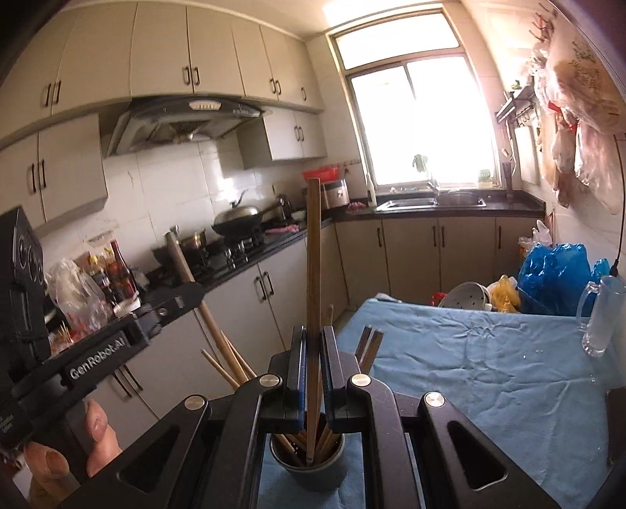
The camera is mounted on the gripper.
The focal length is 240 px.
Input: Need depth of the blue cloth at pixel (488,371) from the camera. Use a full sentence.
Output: The blue cloth at pixel (488,371) appears at a camera distance of 303 mm.
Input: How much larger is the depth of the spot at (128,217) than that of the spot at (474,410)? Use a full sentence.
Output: Along the optical axis, the spot at (128,217) is offset behind the spot at (474,410) by 750 mm.
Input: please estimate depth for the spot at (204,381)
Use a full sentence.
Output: From where the picture was taken, the spot at (204,381) is about 877 mm away.
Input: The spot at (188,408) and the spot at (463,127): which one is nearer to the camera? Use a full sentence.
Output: Checking the spot at (188,408) against the spot at (463,127), the one with less depth is the spot at (188,408).
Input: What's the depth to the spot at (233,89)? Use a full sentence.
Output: In camera coordinates, the spot at (233,89) has a depth of 1041 mm.
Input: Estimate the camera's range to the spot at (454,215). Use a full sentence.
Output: The spot at (454,215) is at a depth of 1160 mm.
